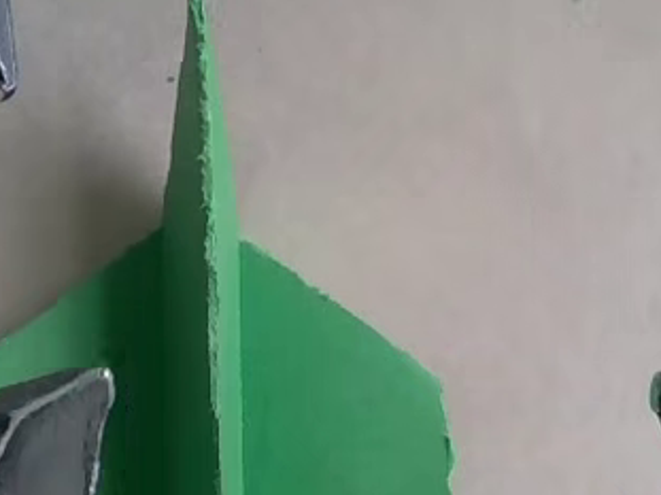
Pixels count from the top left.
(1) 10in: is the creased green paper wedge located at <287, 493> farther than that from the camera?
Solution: no
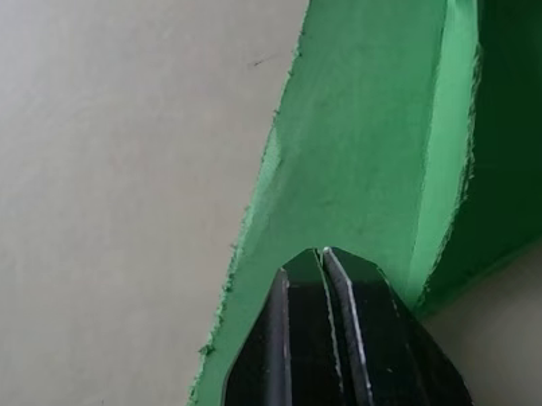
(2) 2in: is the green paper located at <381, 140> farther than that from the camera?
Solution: yes
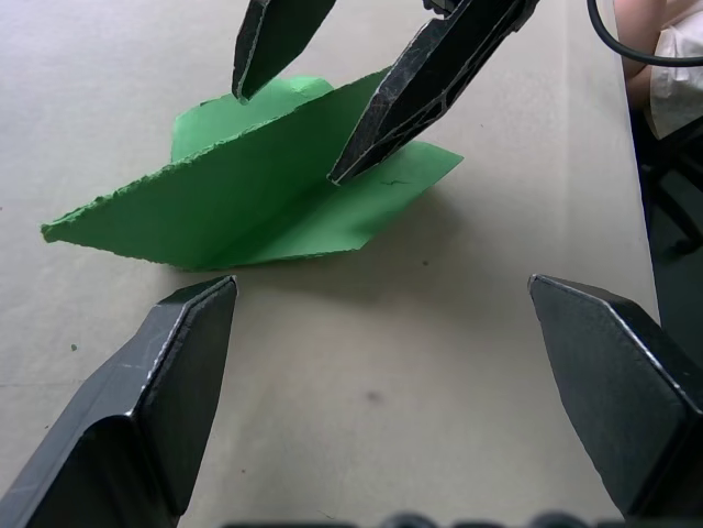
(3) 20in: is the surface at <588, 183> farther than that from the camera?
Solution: no
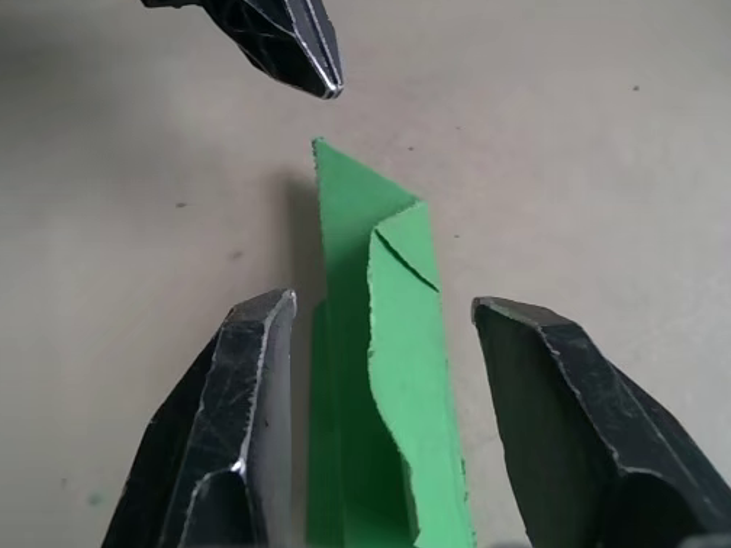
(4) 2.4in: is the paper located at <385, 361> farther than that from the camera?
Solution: yes
